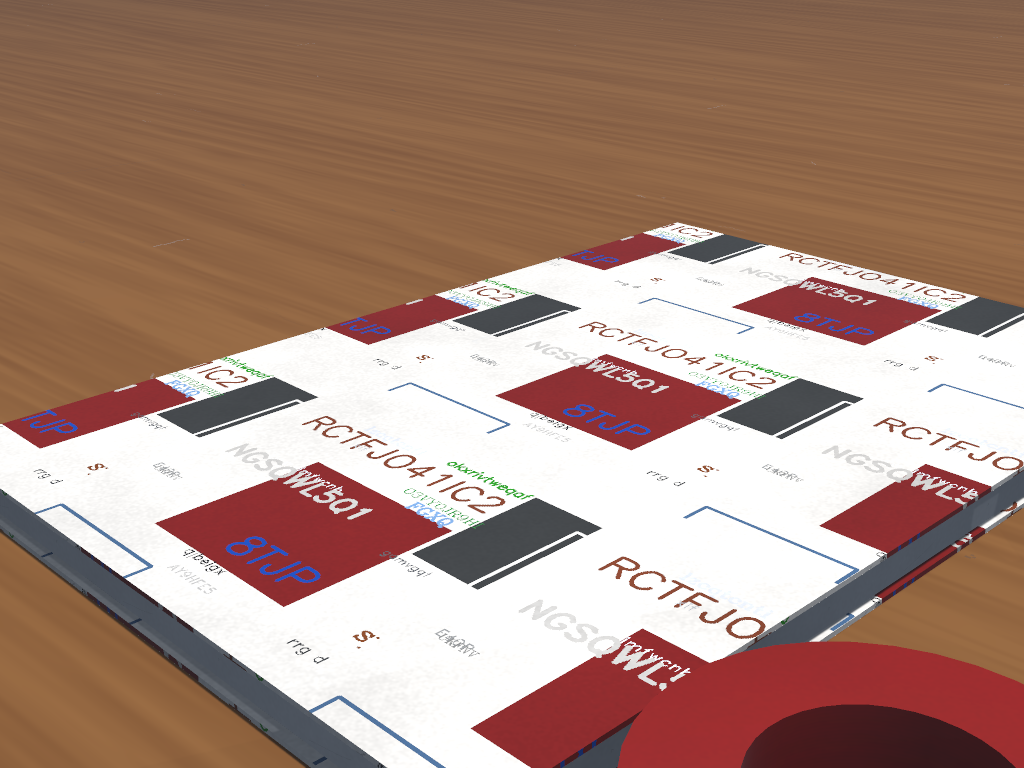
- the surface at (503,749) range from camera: 17.2 cm
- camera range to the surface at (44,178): 49.3 cm
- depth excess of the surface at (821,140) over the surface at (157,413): 27.4 cm
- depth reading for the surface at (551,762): 17.0 cm
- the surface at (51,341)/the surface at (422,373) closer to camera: the surface at (422,373)
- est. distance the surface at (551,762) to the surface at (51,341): 21.3 cm
